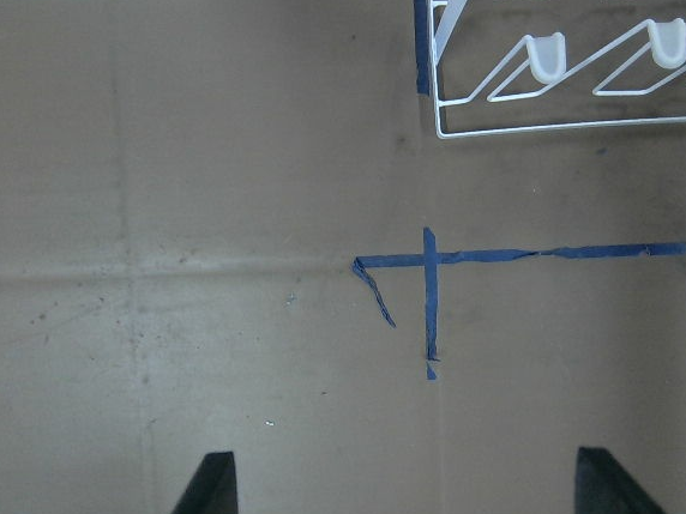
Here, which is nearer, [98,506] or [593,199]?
[593,199]

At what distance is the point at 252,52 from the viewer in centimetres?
46.1

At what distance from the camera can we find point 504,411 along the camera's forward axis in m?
0.470

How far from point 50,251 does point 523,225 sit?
397mm

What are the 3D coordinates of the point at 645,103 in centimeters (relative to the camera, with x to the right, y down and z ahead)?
(24.8, -12.6, 44.9)

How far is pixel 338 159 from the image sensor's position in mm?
463

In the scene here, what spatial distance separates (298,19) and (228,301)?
23.9 centimetres

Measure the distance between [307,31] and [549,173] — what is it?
0.755 ft

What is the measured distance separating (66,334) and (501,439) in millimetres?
382

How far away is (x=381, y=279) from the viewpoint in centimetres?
46.8

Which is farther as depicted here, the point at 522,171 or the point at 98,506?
the point at 98,506

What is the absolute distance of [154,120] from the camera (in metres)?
0.467

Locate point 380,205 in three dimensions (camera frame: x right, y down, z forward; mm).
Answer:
(31, -43, 464)

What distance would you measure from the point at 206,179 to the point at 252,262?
0.079 meters

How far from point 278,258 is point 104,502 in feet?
0.866

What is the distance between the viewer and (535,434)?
47.0cm

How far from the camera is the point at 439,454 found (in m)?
0.475

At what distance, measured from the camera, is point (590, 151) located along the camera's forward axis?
45.4 centimetres

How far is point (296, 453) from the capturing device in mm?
480

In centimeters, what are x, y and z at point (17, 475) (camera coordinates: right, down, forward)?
(-28.4, 19.1, 49.2)
